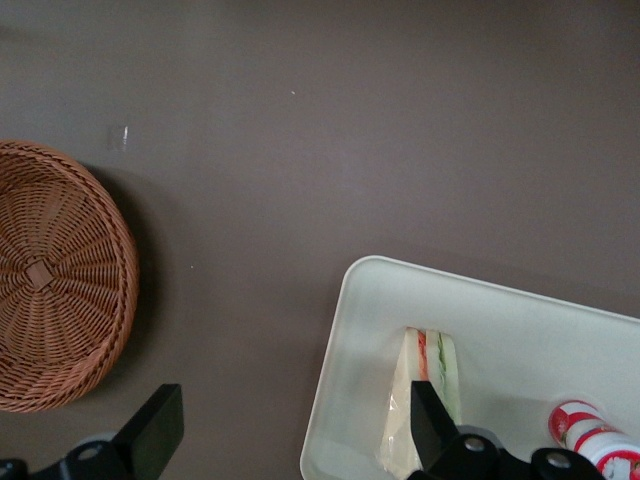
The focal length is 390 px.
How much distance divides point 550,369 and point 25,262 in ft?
1.948

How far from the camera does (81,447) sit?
0.098 metres

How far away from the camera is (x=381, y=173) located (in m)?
0.402

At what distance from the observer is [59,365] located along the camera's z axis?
1.506 ft

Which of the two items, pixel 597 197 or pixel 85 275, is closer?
pixel 597 197

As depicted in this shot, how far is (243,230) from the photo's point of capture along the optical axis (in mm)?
428

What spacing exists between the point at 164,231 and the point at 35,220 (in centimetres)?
16.2

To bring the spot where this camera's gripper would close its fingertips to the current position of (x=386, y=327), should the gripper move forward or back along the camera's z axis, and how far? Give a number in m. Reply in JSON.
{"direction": "forward", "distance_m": 0.240}

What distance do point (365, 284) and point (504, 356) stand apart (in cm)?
15.6

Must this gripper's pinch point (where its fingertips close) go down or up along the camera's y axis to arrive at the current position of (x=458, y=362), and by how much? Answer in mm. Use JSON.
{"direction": "down", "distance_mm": 66}

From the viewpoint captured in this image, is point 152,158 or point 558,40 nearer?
point 558,40

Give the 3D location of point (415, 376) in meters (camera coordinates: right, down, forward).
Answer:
(0.085, 0.120, 0.355)

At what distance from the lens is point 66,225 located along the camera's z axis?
0.450 meters

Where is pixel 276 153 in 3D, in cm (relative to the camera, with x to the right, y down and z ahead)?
(-5.0, -10.0, 41.9)

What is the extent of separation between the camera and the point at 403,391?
0.389m

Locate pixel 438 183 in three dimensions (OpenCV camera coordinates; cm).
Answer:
(11.7, -6.3, 39.3)

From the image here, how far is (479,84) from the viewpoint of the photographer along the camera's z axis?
1.260 ft

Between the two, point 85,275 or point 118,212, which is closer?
point 118,212

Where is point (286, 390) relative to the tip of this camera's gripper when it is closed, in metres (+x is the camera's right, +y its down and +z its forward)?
(-0.028, 0.107, 0.263)

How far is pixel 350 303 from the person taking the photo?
408mm

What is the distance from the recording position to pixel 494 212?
1.264ft

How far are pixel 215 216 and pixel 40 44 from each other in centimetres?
30.1

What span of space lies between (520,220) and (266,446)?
36.3 centimetres

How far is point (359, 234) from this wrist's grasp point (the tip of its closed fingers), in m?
0.257

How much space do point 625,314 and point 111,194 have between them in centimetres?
55.8
